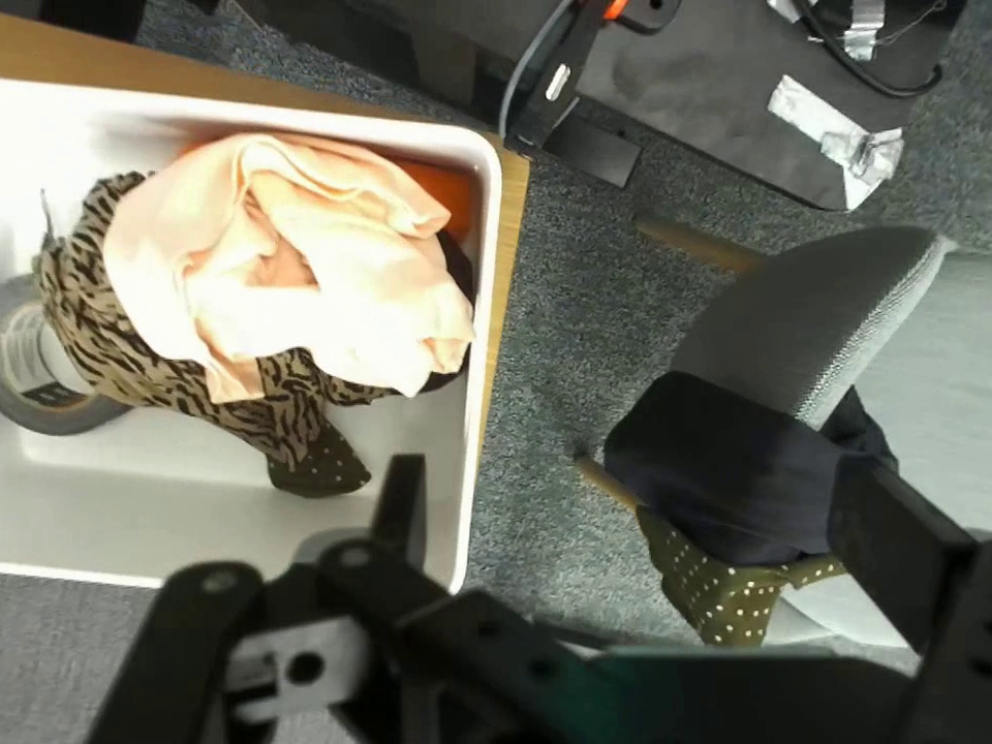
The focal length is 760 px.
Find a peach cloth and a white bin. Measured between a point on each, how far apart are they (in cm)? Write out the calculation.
Peach cloth: pixel (272, 246), depth ≈ 44.8 cm
White bin: pixel (134, 499), depth ≈ 57.9 cm
Difference in the image plane ≈ 22.3 cm
Depth difference = 57.9 − 44.8 = 13.1 cm
Straight-line distance = √(difference in the image plane² + depth difference²) = √(22.3² + 13.1²) = 25.9 cm
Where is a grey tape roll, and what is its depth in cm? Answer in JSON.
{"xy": [33, 385], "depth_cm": 58.8}
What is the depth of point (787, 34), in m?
0.433
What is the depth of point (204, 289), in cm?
41.7
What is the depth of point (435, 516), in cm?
54.1
